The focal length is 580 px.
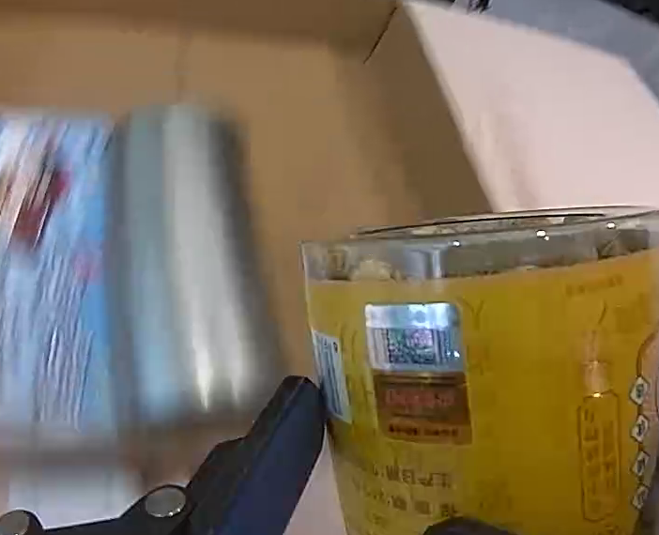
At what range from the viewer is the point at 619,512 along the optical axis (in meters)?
0.086

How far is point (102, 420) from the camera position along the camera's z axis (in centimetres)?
24.8

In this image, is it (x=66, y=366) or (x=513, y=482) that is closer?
(x=513, y=482)

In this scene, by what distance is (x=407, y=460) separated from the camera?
0.093 meters

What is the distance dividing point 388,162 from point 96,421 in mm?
302

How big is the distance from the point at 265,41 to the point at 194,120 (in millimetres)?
221

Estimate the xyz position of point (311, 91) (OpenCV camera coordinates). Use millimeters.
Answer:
(-19, -144, 469)

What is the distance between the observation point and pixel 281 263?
380 millimetres

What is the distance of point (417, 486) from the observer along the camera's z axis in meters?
0.093

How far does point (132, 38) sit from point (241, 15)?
0.094 meters

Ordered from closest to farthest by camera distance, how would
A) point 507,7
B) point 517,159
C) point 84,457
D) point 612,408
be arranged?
point 612,408, point 84,457, point 517,159, point 507,7

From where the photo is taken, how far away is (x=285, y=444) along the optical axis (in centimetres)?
10.2

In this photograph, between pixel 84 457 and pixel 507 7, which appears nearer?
pixel 84 457

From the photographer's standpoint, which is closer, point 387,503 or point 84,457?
point 387,503

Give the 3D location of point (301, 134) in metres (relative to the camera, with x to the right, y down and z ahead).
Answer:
(-0.024, -0.101, 0.444)

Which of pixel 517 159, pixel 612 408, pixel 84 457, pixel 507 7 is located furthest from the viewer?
pixel 507 7

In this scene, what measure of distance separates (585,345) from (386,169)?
37.9cm

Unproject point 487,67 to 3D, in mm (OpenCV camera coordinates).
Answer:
(177, -233, 628)

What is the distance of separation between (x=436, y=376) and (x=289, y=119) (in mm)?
384

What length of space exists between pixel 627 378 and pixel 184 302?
0.207m

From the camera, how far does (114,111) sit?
1.304ft

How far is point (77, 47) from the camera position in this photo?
0.414 metres

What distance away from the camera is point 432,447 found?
3.56 inches
